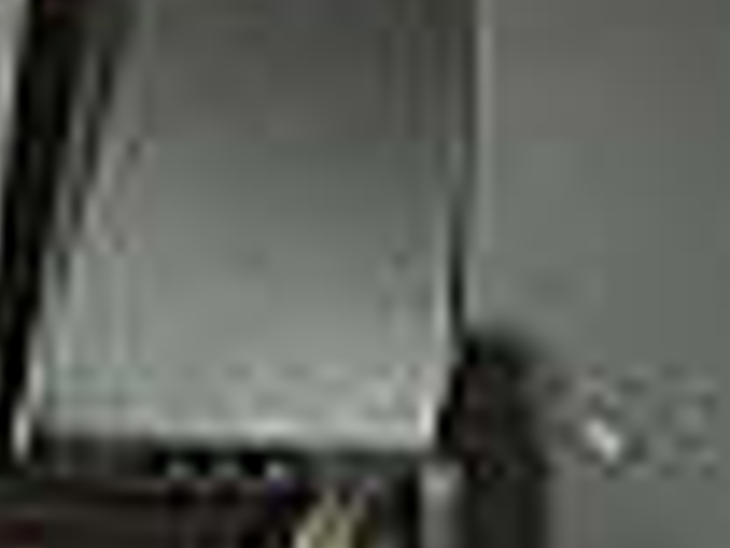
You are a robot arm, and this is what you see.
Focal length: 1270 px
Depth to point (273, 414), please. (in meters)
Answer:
0.470 meters.
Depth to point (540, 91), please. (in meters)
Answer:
0.439 meters.
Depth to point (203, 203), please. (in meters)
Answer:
0.507 meters.
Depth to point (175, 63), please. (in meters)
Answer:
0.526 meters.
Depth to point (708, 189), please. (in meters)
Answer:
0.420 meters.
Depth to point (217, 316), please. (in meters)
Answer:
0.492 meters.
